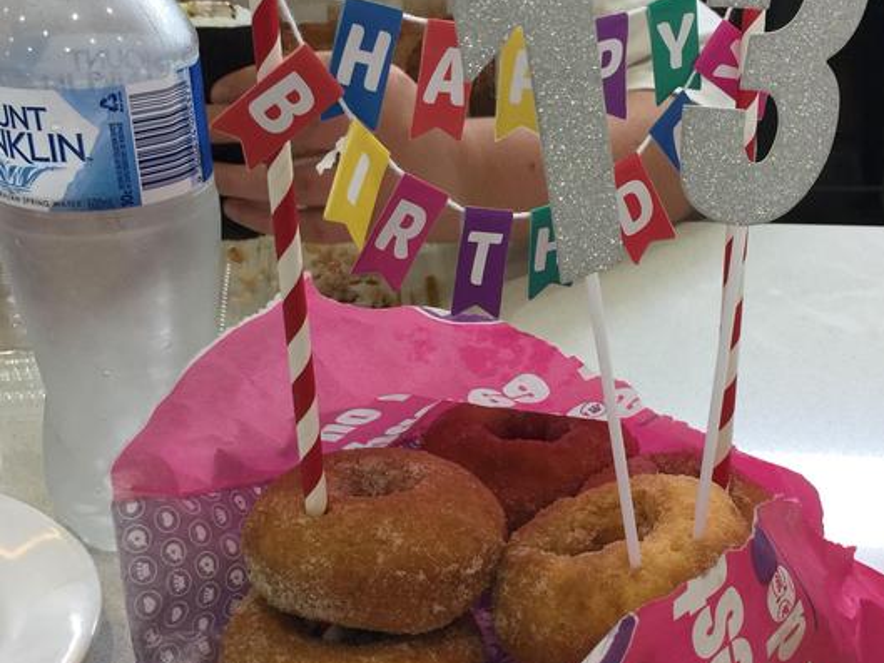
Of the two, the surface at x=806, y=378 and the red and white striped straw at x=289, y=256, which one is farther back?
surface at x=806, y=378

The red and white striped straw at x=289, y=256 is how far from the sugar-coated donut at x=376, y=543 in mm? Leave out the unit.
92

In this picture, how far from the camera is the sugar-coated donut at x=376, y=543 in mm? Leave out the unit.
584

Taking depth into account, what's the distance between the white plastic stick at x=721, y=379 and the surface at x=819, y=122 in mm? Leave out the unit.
86

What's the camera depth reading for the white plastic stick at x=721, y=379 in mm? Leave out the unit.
588

